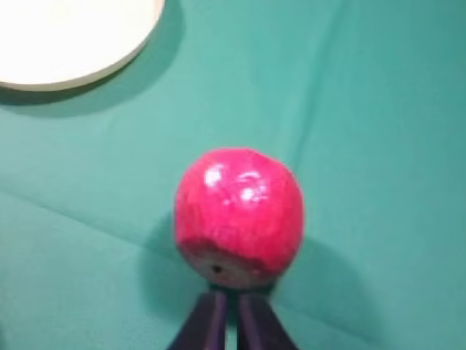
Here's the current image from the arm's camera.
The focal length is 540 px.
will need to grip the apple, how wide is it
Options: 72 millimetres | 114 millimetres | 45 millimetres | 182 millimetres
72 millimetres
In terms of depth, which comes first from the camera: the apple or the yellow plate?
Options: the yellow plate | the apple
the apple
